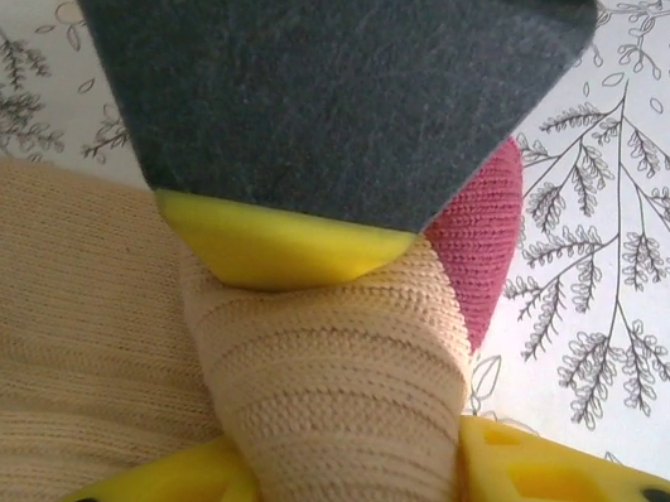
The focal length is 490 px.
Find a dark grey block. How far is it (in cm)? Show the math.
Location: (332, 86)
Edge pixels: (114, 96), (543, 96)
Apparent span = 543 - 114 = 429 px
Physical span: about 4.7 cm
Distance from the camera = focal length * physical span / apparent span = 490 * 4.7 / 429 = 5.4 cm
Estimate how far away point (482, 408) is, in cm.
11.8
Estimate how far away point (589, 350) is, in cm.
12.8
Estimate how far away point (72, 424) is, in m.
0.098
